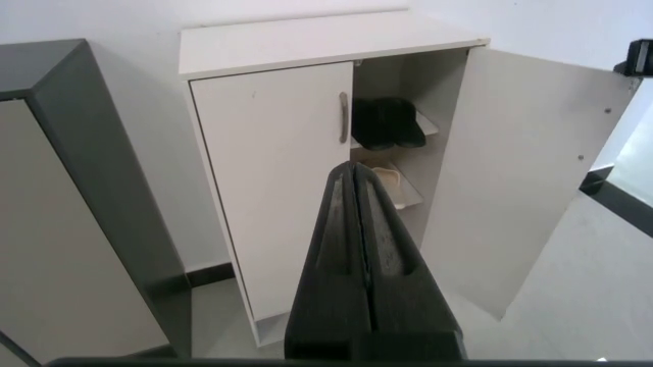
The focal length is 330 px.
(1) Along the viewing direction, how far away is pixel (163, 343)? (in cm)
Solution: 68.1
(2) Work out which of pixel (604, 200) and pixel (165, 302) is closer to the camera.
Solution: pixel (165, 302)
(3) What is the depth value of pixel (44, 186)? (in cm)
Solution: 41.4
